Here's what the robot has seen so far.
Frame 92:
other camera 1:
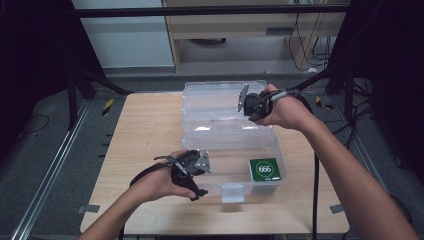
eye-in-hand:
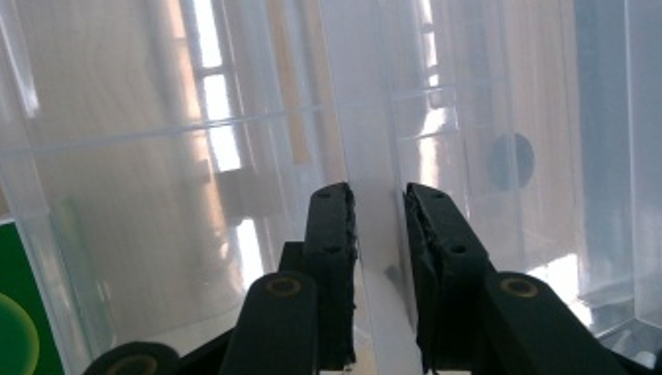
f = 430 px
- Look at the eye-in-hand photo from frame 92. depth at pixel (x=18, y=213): 218 mm.
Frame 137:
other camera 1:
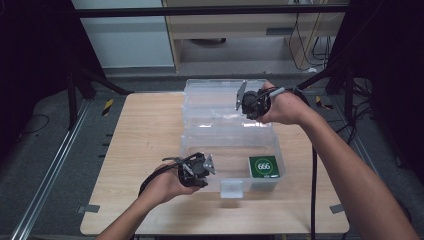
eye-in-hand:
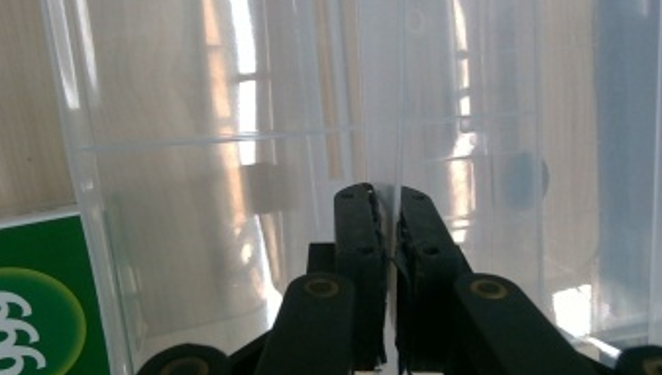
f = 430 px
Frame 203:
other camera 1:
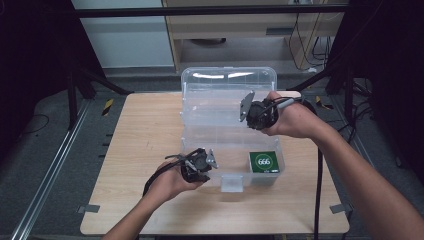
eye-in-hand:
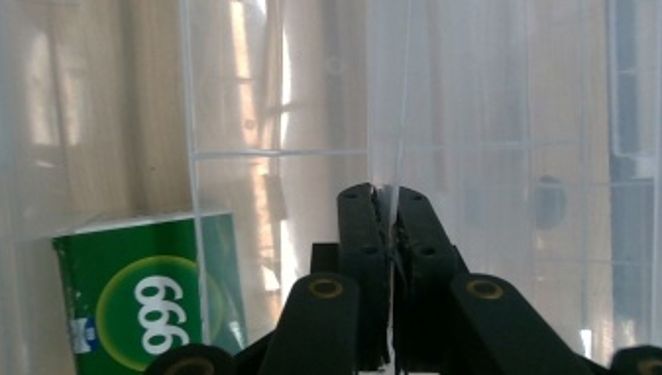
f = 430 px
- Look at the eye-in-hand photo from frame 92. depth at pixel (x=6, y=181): 219 mm.
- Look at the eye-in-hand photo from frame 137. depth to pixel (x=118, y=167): 242 mm.
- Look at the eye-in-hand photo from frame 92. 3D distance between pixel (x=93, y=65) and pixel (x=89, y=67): 2 mm.
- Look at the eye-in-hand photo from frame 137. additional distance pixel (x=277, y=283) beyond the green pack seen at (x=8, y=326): 89 mm.
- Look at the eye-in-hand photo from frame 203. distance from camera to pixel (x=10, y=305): 242 mm.
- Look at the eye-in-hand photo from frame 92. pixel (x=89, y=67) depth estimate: 229 mm.
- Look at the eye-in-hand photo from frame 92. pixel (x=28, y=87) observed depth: 222 mm.
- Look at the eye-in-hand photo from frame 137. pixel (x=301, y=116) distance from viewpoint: 255 mm.
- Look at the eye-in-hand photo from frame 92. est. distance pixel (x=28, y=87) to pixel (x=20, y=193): 55 mm.
